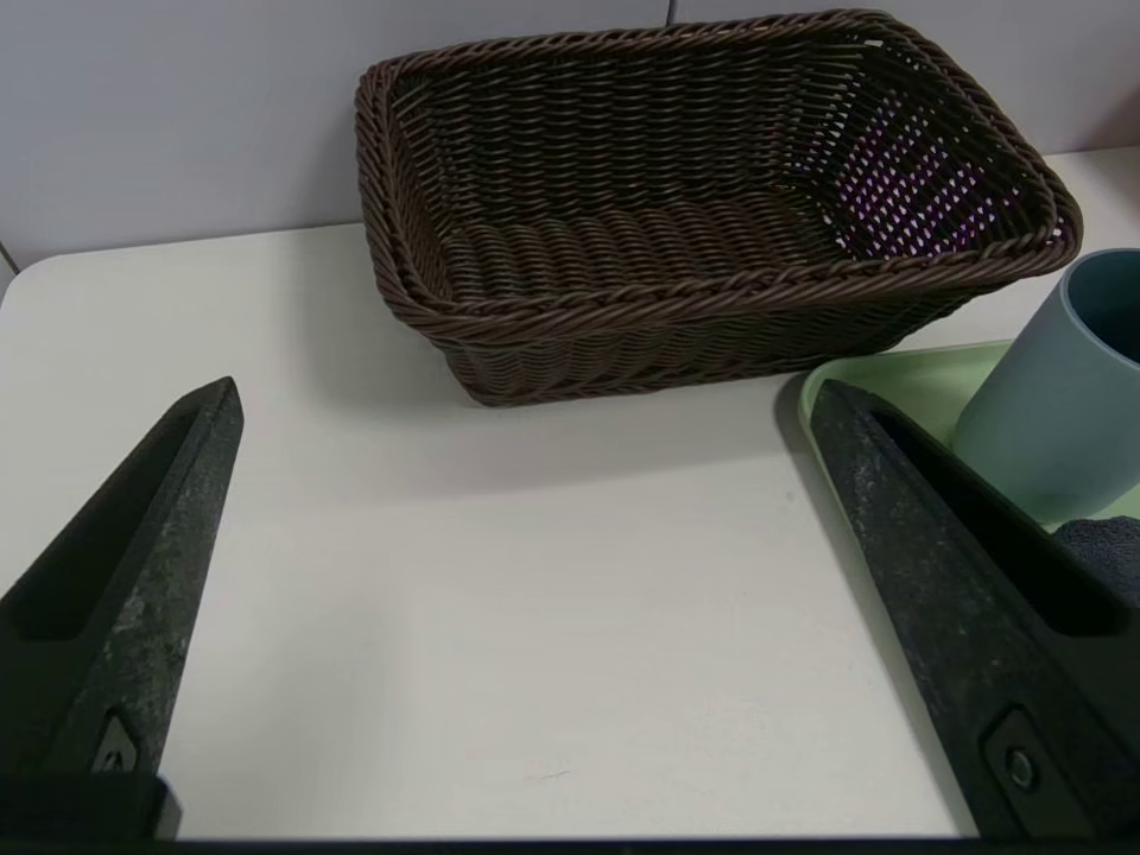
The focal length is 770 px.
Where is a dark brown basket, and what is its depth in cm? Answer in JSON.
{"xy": [715, 298], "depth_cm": 29.4}
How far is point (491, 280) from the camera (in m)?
0.43
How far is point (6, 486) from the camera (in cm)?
37.4
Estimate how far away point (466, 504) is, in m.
0.36
